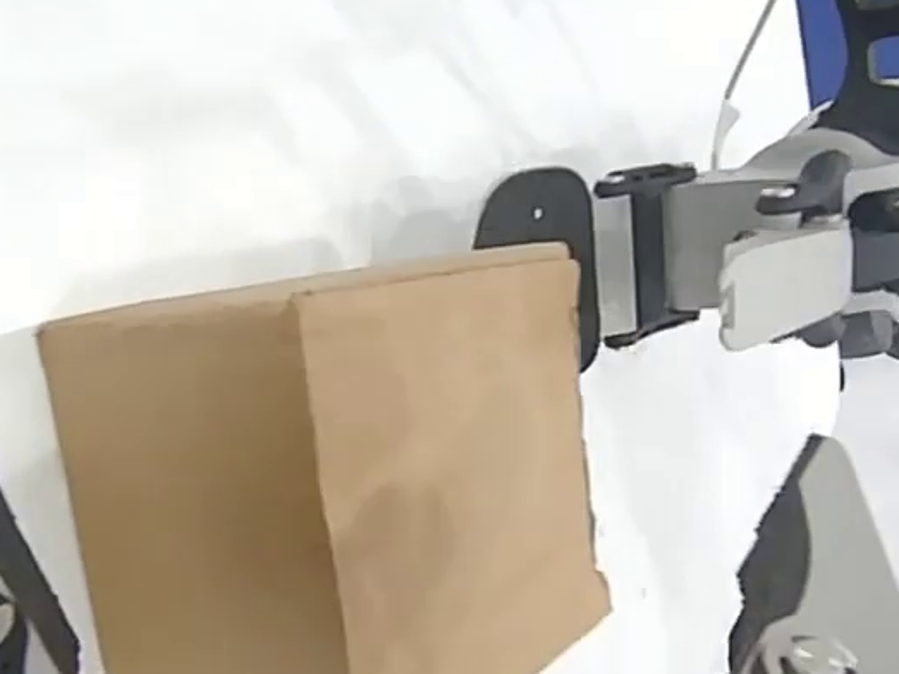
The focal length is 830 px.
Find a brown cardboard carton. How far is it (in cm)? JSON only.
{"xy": [327, 487], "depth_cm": 12.1}
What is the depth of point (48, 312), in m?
0.17
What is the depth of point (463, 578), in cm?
14.3
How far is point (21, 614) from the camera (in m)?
0.08
